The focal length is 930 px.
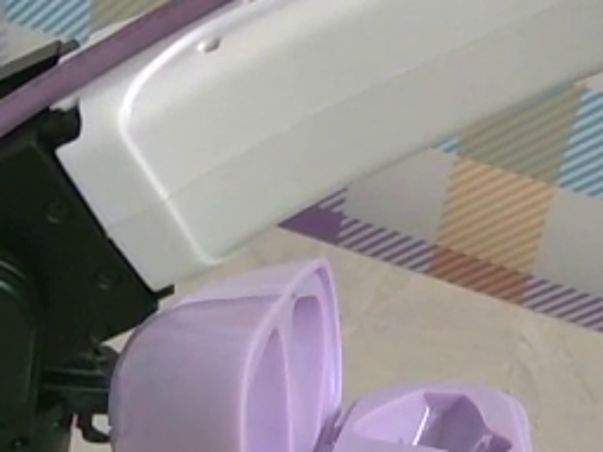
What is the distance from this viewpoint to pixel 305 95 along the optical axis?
227 mm

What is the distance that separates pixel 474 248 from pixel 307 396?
0.72 metres

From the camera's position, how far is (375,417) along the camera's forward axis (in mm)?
101

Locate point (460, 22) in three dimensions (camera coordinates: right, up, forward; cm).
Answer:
(3.9, 4.9, 22.2)

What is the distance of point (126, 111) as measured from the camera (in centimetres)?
22.1

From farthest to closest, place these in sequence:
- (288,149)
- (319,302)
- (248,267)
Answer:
(248,267) > (288,149) > (319,302)

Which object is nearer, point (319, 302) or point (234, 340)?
point (234, 340)

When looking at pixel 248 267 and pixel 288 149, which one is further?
pixel 248 267

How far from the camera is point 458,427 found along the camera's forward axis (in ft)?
0.33

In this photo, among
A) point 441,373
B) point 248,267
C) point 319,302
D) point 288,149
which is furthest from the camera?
point 248,267

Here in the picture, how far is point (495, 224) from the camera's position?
2.572 ft

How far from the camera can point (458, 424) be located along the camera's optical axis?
0.329 feet

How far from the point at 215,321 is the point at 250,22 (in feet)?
0.50

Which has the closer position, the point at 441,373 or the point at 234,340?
the point at 234,340

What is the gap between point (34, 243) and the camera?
22.9 cm

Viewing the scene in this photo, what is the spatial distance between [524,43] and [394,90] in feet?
0.11

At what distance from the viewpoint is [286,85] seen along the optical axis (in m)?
0.23

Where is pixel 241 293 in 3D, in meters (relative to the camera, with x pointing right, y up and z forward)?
(-0.006, -0.006, 0.091)

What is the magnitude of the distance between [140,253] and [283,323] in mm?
152

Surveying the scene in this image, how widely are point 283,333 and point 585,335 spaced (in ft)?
2.15

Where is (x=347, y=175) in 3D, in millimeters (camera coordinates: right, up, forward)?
(12, 13, 240)

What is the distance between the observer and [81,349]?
24.7 cm

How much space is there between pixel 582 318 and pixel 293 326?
2.430 ft
